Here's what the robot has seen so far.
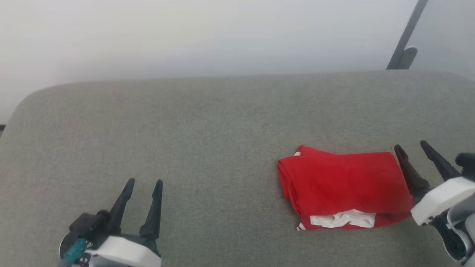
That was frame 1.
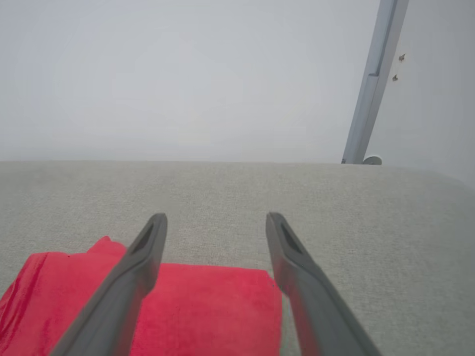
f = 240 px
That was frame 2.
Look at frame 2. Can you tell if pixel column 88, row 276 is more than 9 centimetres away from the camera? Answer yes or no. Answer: yes
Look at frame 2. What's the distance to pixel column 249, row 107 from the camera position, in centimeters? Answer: 57.5
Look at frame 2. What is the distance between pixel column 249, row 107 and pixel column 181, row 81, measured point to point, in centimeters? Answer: 16.8
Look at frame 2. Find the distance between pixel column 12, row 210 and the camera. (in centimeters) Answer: 32.3
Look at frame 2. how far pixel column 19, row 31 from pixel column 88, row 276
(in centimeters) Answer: 60.9
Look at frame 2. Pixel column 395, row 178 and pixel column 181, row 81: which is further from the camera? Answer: pixel column 181, row 81
